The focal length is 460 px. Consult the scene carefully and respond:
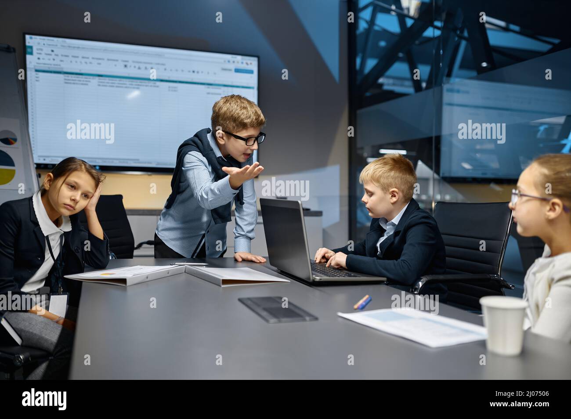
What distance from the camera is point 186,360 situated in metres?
0.75

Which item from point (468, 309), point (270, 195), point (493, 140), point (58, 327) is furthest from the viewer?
point (270, 195)

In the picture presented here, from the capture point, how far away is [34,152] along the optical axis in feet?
11.5

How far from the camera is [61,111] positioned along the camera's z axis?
11.7 ft

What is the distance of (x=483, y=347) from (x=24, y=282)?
1.58 metres

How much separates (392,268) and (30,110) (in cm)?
316

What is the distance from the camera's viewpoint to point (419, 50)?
356 cm

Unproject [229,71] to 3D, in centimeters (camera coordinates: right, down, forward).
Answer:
(-49, -121, 400)

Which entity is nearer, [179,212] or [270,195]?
[179,212]

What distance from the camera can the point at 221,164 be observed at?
208 cm

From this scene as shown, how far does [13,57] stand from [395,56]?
298cm

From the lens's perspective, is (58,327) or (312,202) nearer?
(58,327)

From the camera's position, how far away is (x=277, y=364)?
73 centimetres

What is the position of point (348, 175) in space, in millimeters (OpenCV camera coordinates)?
(631, -338, 4543)

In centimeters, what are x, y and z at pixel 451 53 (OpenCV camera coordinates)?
(114, -107, 314)

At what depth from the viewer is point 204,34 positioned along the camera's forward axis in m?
4.00

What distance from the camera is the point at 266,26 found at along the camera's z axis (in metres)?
4.21

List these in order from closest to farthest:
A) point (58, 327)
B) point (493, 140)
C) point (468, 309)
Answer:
point (58, 327) → point (468, 309) → point (493, 140)

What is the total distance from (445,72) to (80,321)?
298 centimetres

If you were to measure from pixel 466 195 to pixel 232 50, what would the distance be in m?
2.39

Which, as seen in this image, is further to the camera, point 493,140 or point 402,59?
point 402,59

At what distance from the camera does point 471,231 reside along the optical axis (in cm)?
202

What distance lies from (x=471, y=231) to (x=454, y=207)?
174 mm
